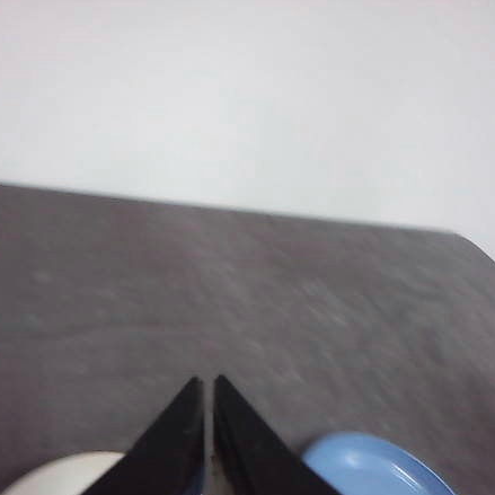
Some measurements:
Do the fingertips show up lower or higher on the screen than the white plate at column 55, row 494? higher
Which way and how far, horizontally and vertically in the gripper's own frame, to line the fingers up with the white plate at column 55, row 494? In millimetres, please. left 121 millimetres, then down 235 millimetres
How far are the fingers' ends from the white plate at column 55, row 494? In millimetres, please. approx. 337 millimetres
